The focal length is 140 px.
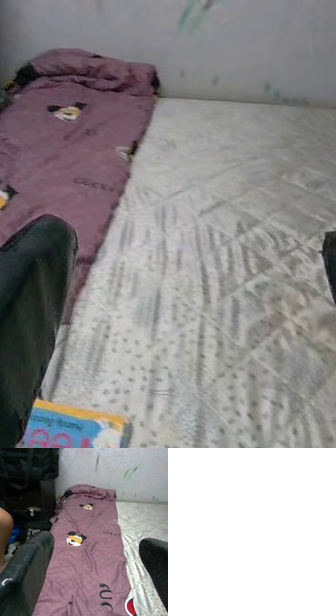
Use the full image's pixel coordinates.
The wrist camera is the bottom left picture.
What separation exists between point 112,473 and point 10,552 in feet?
3.729

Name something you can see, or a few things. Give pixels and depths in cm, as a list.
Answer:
- purple blanket [88,553]: 68.3 cm

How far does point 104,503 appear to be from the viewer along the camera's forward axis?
4.016ft

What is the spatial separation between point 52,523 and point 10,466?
1.596 feet

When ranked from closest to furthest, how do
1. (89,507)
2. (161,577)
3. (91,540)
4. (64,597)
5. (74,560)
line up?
(161,577) → (64,597) → (74,560) → (91,540) → (89,507)

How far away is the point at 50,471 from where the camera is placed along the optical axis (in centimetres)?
98.6

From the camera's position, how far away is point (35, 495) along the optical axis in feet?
3.447

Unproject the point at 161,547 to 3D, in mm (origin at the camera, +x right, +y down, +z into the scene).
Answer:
(42, 8, 74)

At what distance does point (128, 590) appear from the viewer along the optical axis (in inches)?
19.72

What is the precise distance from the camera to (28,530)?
1107 mm

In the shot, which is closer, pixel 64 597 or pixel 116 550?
pixel 64 597

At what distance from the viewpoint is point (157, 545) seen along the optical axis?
0.258ft

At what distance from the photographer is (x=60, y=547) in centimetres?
72.5

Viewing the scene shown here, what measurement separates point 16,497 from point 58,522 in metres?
0.383

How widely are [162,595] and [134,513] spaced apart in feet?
3.792

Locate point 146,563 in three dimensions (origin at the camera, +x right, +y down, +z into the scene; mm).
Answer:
(41, 21, 93)

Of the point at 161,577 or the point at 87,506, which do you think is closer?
the point at 161,577

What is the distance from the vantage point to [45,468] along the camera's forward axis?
93.9 centimetres
